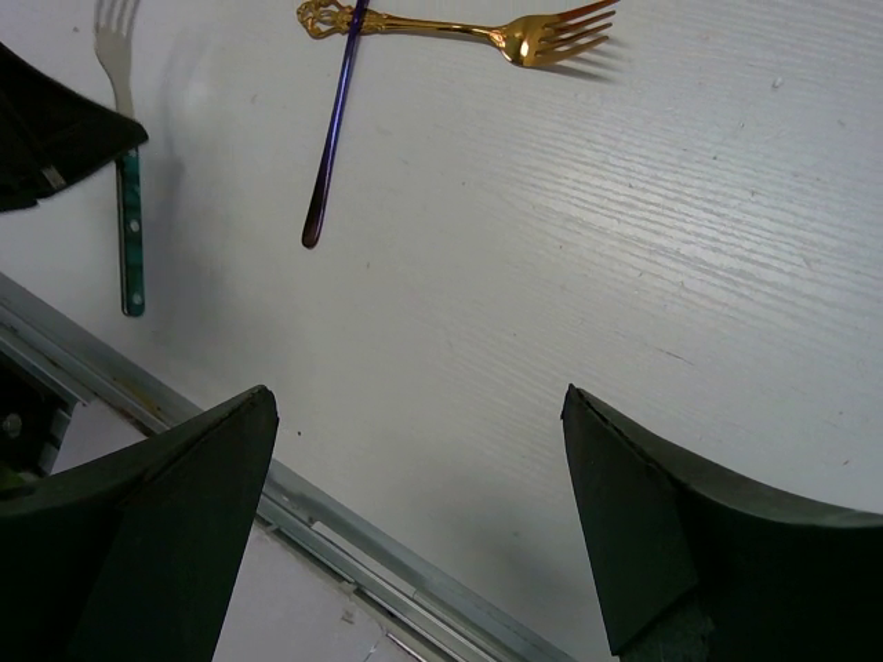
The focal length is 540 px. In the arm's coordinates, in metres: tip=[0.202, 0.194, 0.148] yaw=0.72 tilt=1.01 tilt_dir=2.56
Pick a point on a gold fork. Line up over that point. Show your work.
Gold fork: at (538, 40)
Where the gripper would land: (535, 389)
Offset right in the picture ≈ 0.005 m
Offset up in the picture ≈ 0.180 m
Picture right, in the arm's axes = (cos(yaw), sin(yaw)) = (cos(0.72), sin(0.72)) = (0.752, 0.659)
Picture up, in the arm's axes = (-sin(yaw), cos(yaw)) = (-0.659, 0.752)
Move = offset right × picture right + offset up × picture up = 0.005 × (0.752, 0.659) + 0.180 × (-0.659, 0.752) = (-0.115, 0.139) m
New position = tip + move = (0.202, 0.194) + (-0.115, 0.139) = (0.087, 0.333) m
Distance to move = √((-0.115)² + 0.139²) = 0.180 m
Lined up before the move (within 0.02 m)? 0.180 ≥ 0.02, so no
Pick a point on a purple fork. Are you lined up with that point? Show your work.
Purple fork: at (323, 179)
Where the gripper would land: (535, 389)
Offset right in the picture ≈ -0.128 m
Offset up in the picture ≈ 0.124 m
Picture right, in the arm's axes = (cos(yaw), sin(yaw)) = (cos(0.72), sin(0.72)) = (0.752, 0.659)
Picture up, in the arm's axes = (-sin(yaw), cos(yaw)) = (-0.659, 0.752)
Move = offset right × picture right + offset up × picture up = -0.128 × (0.752, 0.659) + 0.124 × (-0.659, 0.752) = (-0.178, 0.009) m
New position = tip + move = (0.202, 0.194) + (-0.178, 0.009) = (0.024, 0.203) m
Distance to move = √((-0.178)² + 0.009²) = 0.178 m
Lined up (within 0.02 m)? 0.178 ≥ 0.02, so no
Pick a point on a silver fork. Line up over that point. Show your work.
Silver fork: at (108, 51)
Where the gripper would land: (535, 389)
Offset right in the picture ≈ -0.325 m
Offset up in the picture ≈ 0.249 m
Picture right, in the arm's axes = (cos(yaw), sin(yaw)) = (cos(0.72), sin(0.72)) = (0.752, 0.659)
Picture up, in the arm's axes = (-sin(yaw), cos(yaw)) = (-0.659, 0.752)
Move = offset right × picture right + offset up × picture up = -0.325 × (0.752, 0.659) + 0.249 × (-0.659, 0.752) = (-0.408, -0.027) m
New position = tip + move = (0.202, 0.194) + (-0.408, -0.027) = (-0.206, 0.167) m
Distance to move = √((-0.408)² + (-0.027)²) = 0.409 m
Lined up before the move (within 0.02 m)? 0.409 ≥ 0.02, so no
